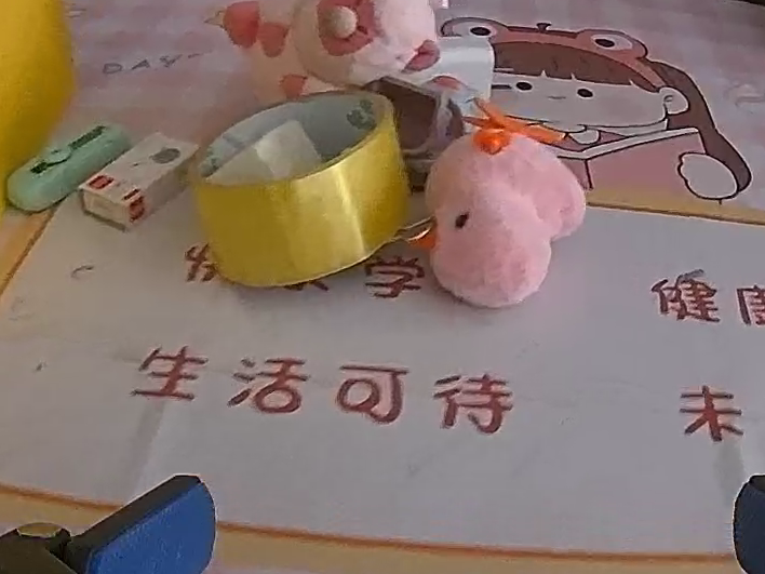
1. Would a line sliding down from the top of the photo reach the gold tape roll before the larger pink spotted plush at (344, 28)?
no
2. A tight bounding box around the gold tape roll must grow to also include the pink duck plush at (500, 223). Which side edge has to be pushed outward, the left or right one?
right
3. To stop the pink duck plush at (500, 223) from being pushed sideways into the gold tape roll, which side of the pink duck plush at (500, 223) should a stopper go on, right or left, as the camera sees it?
left
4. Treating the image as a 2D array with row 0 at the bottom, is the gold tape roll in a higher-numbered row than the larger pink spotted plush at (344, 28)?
no
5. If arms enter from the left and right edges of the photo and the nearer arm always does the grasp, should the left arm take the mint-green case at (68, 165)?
yes
